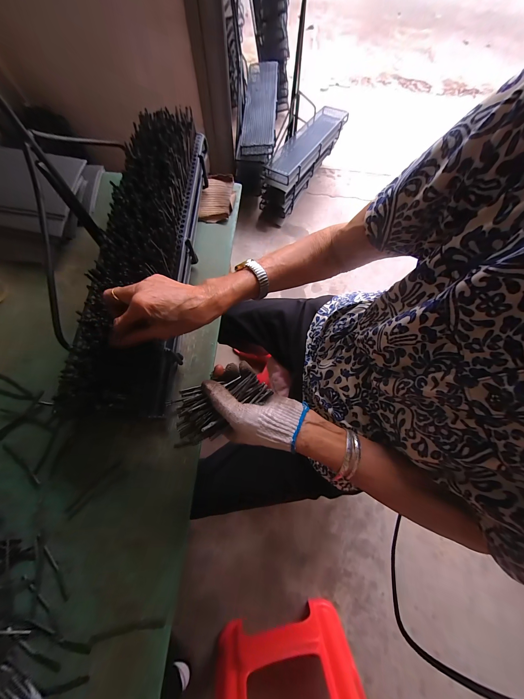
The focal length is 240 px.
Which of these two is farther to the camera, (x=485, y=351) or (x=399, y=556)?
(x=399, y=556)

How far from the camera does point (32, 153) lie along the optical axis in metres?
0.300

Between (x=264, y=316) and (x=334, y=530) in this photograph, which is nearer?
(x=264, y=316)

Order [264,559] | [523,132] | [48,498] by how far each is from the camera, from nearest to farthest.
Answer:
1. [523,132]
2. [48,498]
3. [264,559]

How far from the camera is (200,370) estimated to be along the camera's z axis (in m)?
0.441

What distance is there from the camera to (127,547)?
34.4 centimetres

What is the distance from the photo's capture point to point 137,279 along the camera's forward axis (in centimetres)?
36.0

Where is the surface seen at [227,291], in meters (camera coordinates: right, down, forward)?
(-0.044, -0.075, 0.310)

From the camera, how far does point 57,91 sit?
3.636 ft

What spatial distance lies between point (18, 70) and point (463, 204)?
1.806 metres

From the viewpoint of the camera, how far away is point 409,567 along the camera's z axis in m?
0.860

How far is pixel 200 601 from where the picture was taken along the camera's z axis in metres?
0.718

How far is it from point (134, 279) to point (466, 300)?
1.290ft

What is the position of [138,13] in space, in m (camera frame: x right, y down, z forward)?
(-0.414, -1.126, 0.809)

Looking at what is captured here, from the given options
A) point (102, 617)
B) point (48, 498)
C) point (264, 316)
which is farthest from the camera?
point (264, 316)

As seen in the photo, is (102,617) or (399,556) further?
(399,556)

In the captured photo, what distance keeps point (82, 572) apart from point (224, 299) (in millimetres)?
431

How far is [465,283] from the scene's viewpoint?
17.6 centimetres

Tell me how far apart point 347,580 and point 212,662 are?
0.468 m

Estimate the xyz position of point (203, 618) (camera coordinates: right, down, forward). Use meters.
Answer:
(-0.168, 0.775, 0.697)

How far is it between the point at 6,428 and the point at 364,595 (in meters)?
1.093

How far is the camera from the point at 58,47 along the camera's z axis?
3.138 ft

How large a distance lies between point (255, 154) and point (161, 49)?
468mm
